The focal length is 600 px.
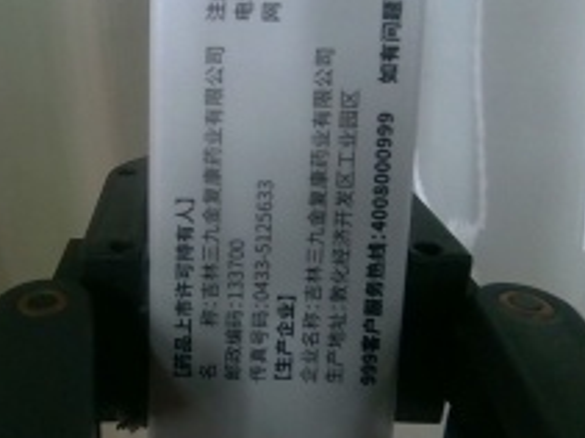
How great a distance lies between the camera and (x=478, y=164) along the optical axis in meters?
0.207

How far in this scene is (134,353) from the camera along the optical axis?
0.254ft

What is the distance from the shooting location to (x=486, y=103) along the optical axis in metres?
0.201

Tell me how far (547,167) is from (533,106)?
21 millimetres

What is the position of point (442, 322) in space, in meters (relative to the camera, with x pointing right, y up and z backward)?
(0.019, -0.013, -0.084)

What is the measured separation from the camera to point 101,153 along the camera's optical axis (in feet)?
0.608

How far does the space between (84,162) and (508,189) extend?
0.138m

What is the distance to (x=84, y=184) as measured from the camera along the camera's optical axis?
0.616ft

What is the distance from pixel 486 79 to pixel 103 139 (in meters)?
0.122

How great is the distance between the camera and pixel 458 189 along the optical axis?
0.209 meters

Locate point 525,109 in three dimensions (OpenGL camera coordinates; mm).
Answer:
(72, 35, -204)

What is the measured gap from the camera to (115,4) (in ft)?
0.566

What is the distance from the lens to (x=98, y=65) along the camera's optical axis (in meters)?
0.177

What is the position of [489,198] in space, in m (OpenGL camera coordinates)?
(0.063, 0.007, -0.211)

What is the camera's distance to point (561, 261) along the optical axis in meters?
0.222
